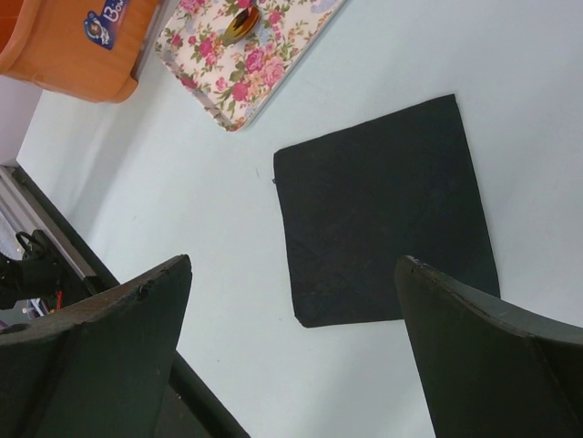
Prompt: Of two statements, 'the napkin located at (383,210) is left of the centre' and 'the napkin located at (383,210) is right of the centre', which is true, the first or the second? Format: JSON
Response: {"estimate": "the second"}

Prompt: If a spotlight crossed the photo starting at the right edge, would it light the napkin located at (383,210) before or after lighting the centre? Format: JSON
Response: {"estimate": "before"}

